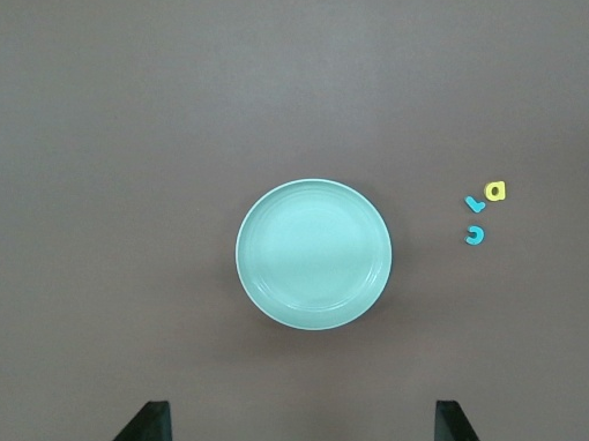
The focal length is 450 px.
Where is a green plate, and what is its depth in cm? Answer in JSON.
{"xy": [312, 239], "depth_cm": 58.6}
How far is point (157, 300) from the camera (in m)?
0.606
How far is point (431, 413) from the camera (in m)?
0.650
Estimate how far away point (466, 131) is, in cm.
56.4
